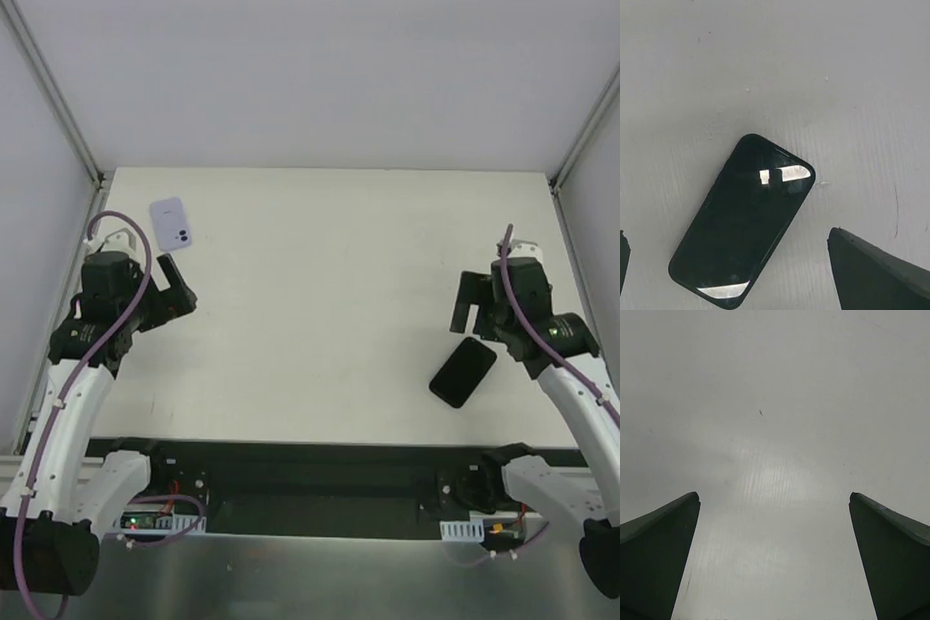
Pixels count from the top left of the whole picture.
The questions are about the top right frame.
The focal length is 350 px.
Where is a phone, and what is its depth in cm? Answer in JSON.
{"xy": [741, 220], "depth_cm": 31.1}
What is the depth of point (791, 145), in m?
0.308
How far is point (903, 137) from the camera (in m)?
0.306
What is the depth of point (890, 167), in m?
0.309
